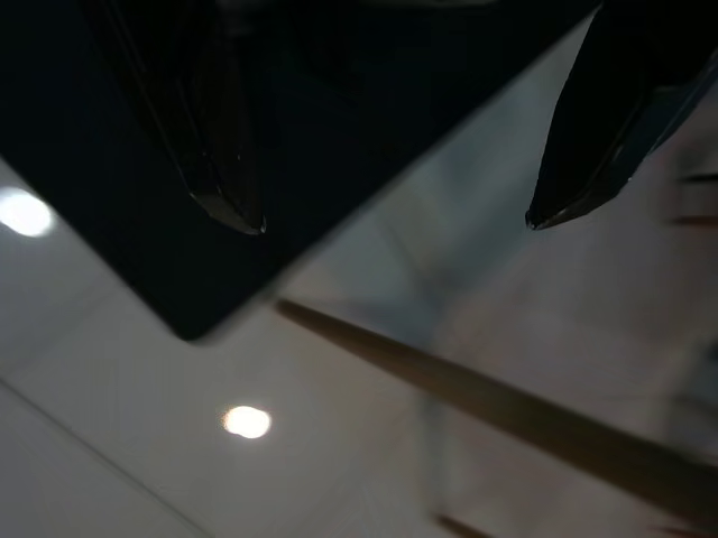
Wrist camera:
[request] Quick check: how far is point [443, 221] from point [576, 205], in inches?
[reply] I get 31.2 inches.
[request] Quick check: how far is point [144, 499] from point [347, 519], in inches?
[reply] I get 14.6 inches.
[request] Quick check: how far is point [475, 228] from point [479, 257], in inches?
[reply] I get 2.4 inches.
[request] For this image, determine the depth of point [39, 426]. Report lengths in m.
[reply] Depth: 0.619 meters.
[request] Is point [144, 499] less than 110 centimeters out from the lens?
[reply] Yes.
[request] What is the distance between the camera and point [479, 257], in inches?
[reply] 36.2 inches or so.
